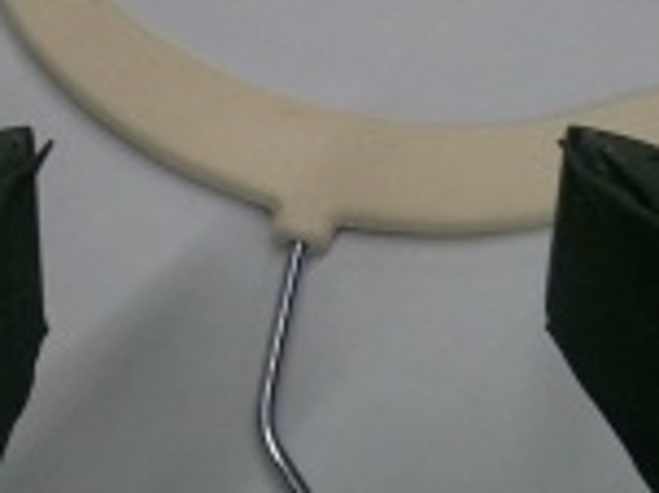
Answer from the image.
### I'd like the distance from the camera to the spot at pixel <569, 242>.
Relative to the camera, the spot at pixel <569, 242> sits at a depth of 0.101m.

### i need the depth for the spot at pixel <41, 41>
The spot at pixel <41, 41> is at a depth of 0.145m.

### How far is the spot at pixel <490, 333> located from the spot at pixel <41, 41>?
The straight-line distance between the spot at pixel <490, 333> and the spot at pixel <41, 41> is 0.082m.

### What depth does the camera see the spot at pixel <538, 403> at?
In camera coordinates, the spot at pixel <538, 403> has a depth of 0.138m.

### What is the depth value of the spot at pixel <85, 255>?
The estimated depth of the spot at pixel <85, 255> from the camera is 0.134m.

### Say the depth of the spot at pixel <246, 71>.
In camera coordinates, the spot at pixel <246, 71> has a depth of 0.152m.

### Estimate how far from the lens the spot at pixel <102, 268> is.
Measured from the camera, the spot at pixel <102, 268> is 0.134m away.

